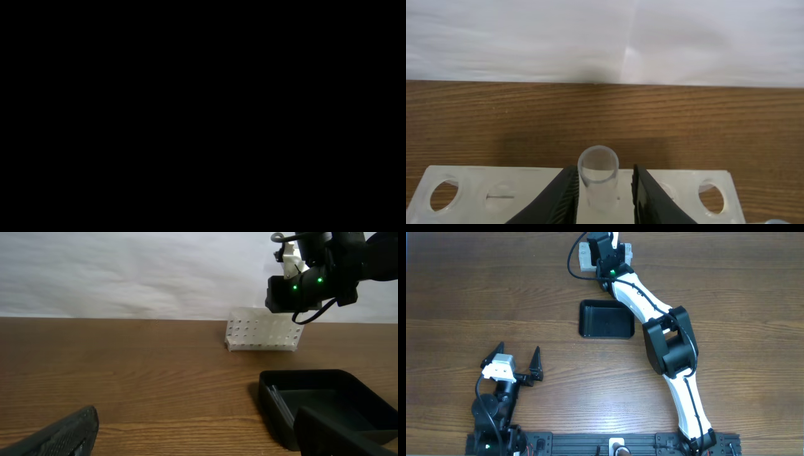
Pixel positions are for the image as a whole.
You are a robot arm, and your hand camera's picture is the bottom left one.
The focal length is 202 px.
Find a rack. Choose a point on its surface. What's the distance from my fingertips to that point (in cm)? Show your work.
Where the fingertips would meet: pixel (195, 419), depth ≈ 9.7 cm
Rack: pixel (261, 331), depth ≈ 47.5 cm
Forward = object depth − fingertip depth = 47.5 − 9.7 = 37.8 cm
Right of the fingertips ≈ 15.6 cm
Down from the fingertips ≈ -6.7 cm
Straight-line distance = √(forward² + right² + down²) = √(37.8² + 15.6² + (-6.7)²) = 41.4 cm
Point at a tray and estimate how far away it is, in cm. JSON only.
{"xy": [305, 376], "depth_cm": 36.9}
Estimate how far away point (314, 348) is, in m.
0.540
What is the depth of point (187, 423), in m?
0.299
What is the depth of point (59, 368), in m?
0.387
